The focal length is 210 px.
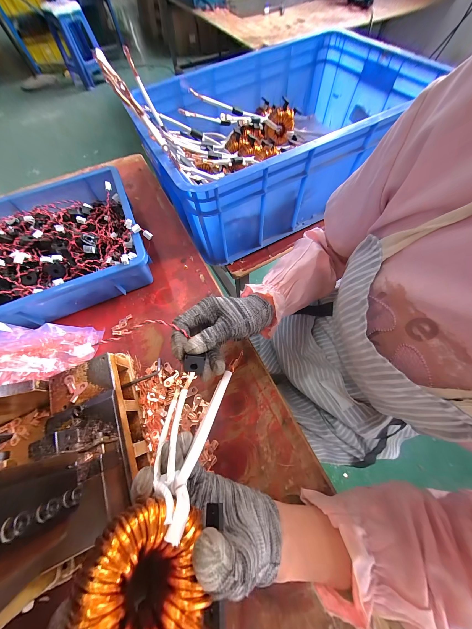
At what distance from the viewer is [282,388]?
1.478ft

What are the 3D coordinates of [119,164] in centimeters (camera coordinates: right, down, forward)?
(-31.6, -40.8, 56.0)

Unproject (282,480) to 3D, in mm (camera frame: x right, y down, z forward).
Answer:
(59, 213, 263)

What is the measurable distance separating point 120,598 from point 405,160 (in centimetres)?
36.0

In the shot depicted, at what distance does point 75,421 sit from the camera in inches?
9.49

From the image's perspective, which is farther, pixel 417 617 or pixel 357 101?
pixel 357 101

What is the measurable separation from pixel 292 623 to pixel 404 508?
167 millimetres

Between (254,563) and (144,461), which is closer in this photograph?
(254,563)

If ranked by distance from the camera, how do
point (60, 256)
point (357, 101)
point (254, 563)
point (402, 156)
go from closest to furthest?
1. point (254, 563)
2. point (402, 156)
3. point (60, 256)
4. point (357, 101)

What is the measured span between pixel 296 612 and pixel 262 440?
0.516 feet

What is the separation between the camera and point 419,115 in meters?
0.173

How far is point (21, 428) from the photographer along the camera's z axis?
0.949ft

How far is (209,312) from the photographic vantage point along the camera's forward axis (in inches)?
9.52

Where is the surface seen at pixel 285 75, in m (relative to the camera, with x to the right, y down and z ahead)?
(0.122, -0.590, 0.508)

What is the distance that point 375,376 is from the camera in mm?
225

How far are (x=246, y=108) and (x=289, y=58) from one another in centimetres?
12.8

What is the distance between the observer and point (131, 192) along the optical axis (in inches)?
20.18

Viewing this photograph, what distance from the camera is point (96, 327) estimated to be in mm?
362

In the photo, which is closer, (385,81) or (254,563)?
(254,563)

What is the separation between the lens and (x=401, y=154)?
7.21 inches

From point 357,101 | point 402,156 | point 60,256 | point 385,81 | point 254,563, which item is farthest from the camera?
point 357,101

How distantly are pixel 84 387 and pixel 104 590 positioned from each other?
0.207 metres

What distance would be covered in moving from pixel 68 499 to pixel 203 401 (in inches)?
6.83
